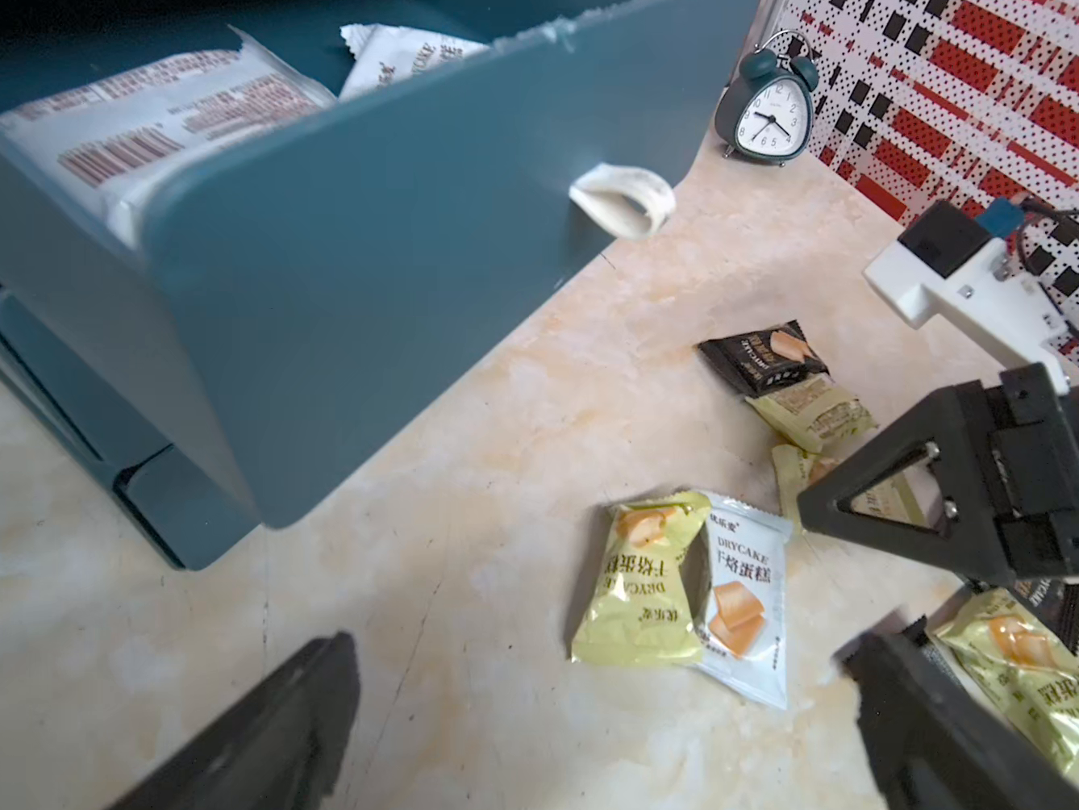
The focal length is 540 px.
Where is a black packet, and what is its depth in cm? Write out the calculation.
Location: (757, 370)
Edges: (753, 331), (774, 389)
Apparent span = sqrt((774 - 753)^2 + (389 - 331)^2) = 62 px
True span ≈ 4.3 cm
Depth = focal length * true span / apparent span = 540 * 4.3 / 62 = 37.5 cm
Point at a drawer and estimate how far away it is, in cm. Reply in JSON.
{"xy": [348, 252], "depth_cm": 7.6}
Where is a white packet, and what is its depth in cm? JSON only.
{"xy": [741, 629], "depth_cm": 26.2}
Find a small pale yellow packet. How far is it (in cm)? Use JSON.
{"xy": [639, 629], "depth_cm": 24.0}
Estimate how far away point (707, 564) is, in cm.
27.1
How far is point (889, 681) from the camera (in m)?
0.086
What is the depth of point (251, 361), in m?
0.072
